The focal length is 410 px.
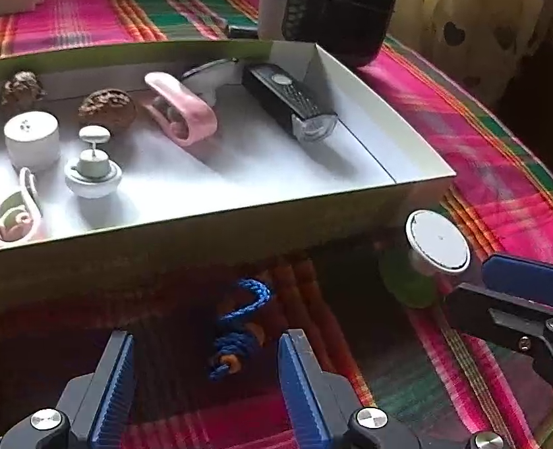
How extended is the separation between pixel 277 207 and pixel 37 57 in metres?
0.164

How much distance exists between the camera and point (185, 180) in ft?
0.629

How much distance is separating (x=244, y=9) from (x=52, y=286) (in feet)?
1.318

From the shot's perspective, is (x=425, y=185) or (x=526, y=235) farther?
(x=526, y=235)

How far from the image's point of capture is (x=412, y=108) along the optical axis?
0.332m

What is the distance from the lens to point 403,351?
16.0 centimetres

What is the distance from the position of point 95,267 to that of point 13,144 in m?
0.086

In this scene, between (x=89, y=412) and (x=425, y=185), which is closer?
(x=89, y=412)

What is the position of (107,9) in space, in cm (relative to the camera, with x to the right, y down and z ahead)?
(-16.1, -22.0, 34.3)

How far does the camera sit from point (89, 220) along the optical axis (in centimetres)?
15.9

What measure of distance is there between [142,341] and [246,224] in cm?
5.6

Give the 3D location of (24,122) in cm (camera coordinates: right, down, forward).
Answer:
(-11.9, -5.1, 16.4)

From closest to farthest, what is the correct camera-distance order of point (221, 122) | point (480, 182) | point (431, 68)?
point (221, 122)
point (480, 182)
point (431, 68)

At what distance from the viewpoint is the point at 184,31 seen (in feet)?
1.073

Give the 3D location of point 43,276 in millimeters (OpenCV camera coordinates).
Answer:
(-74, 16, 114)

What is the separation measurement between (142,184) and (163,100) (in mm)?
58

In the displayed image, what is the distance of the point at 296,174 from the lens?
0.714ft

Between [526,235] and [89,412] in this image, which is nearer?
[89,412]

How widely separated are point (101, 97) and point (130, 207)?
6.3 cm

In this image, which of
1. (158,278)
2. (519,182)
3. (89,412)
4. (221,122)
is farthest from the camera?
(519,182)

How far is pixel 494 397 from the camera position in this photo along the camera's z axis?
15.6 cm

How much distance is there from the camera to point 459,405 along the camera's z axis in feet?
0.488

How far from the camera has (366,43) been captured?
323 millimetres
